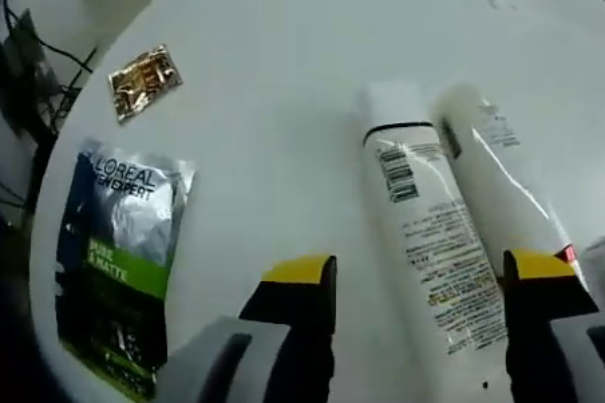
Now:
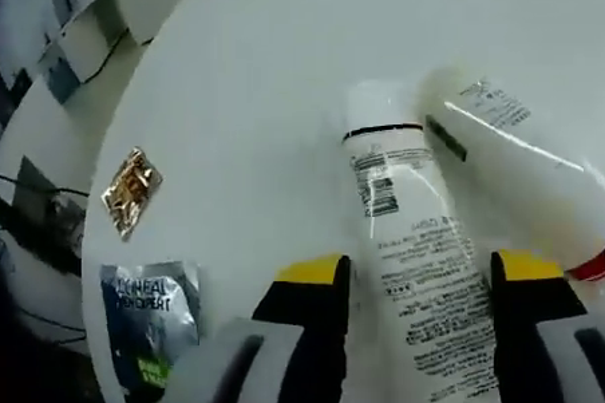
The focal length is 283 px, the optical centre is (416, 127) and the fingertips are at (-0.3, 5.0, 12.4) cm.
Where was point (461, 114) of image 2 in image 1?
[466, 124]
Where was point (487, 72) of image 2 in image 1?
[499, 100]
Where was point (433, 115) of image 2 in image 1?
[448, 118]
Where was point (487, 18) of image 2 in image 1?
[506, 56]
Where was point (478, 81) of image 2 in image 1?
[489, 104]
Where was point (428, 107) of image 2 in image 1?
[445, 111]
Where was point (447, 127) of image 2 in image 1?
[455, 130]
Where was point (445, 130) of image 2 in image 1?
[452, 132]
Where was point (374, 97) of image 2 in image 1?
[400, 93]
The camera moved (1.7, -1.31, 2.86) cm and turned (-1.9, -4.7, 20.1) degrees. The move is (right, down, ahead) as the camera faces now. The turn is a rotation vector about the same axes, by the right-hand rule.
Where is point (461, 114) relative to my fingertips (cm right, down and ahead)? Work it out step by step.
Same point in image 1: (466, 124)
Lens distortion: small
With the camera's turn undone = (466, 124) rotated by (1.9, 4.7, -20.1) degrees = (484, 93)
Shift in x = 484 - 461 = 23 px
Pixels from centre = 484 - 416 = 68 px
Depth = (focal length * move right - pixels from centre * move ahead) / shift = (283 * 1.7 - 68 * 2.86) / 23 = (481.1 - 194.48) / 23 = 286.62 / 23 = 12.5 cm
Right of the camera = (x - centre x) * depth / focal length = (461 - 416) * 12.5 / 283 = 2.0 cm
Down from the camera = (y - centre y) * depth / focal length = (114 - 127) * 12.5 / 283 = -0.6 cm
From the fingertips = (right, down, depth) - fingertips = (2.0, -0.6, 12.5) - (-0.3, 5.0, 12.4) = (2.3, -5.6, 0.1) cm
Between the fingers? no
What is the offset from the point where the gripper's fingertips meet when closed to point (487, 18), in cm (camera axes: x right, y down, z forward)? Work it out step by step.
Same point in image 1: (506, 56)
Lens distortion: too large to triangulate
Depth by eye: about 24.9 cm
Right of the camera: about 6.8 cm
Down from the camera: about -10.4 cm
From the fingertips = (right, down, depth) - fingertips = (6.8, -10.4, 24.9) - (-0.3, 5.0, 12.4) = (7.1, -15.4, 12.5) cm
Between the fingers? no
